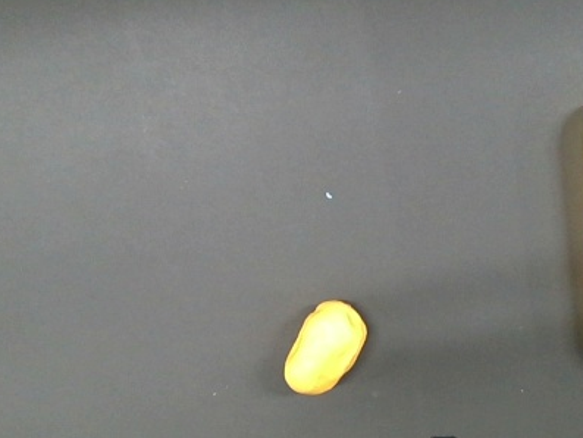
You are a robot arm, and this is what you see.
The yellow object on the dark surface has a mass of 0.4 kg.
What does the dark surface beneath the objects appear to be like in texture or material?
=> It appears to be a smooth, matte, dark grey material, although its exact composition is not evident.
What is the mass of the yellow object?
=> 0.4 kg
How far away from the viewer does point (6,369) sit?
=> Around 0.557 m.
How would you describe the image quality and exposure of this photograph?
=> The image is somewhat soft and grainy, with the brightest object close to overexposed.
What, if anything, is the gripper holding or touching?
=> The gripper is not visibly holding or touching anything in this view.
